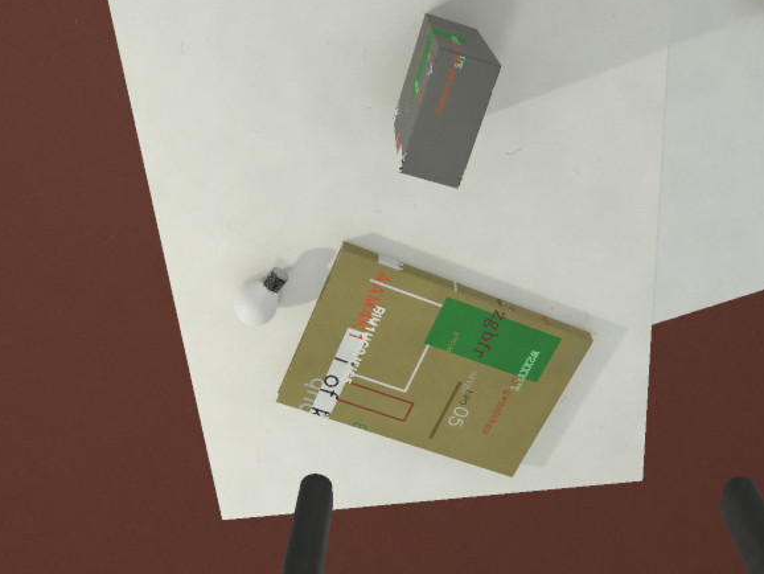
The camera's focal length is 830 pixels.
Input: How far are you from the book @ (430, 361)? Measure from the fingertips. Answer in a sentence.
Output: That's about 38.9 cm.
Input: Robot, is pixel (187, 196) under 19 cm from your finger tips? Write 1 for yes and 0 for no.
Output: 0
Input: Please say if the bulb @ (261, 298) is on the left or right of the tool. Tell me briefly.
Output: Confirmed: left.
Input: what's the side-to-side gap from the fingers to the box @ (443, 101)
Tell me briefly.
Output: Roughly 1.2 cm left for the box @ (443, 101).
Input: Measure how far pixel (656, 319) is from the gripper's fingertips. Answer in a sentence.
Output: Distance is 42.1 cm.
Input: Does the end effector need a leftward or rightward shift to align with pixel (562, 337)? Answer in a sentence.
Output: I'm going with right.
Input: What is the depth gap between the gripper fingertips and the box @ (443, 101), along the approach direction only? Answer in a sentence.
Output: I'd say 25.5 cm.
